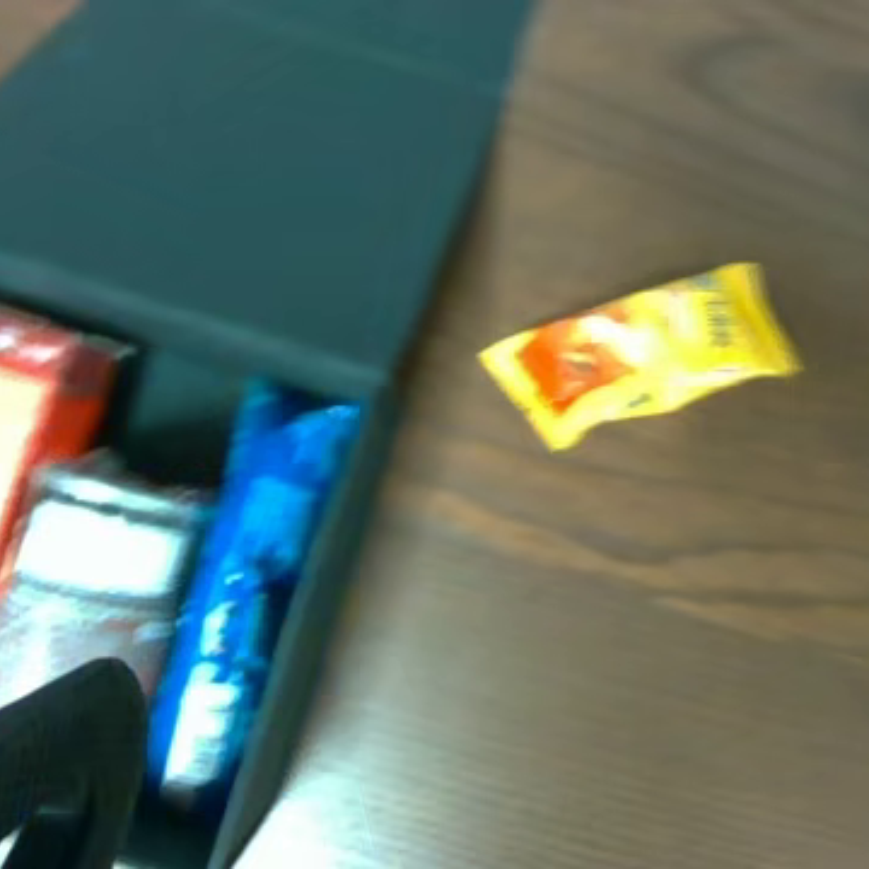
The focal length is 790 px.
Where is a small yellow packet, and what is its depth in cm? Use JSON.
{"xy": [619, 363], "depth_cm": 34.4}
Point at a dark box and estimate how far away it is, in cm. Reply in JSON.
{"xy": [194, 191], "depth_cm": 31.4}
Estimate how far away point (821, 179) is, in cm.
38.5
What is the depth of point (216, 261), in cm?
29.9
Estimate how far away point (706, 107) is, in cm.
38.7
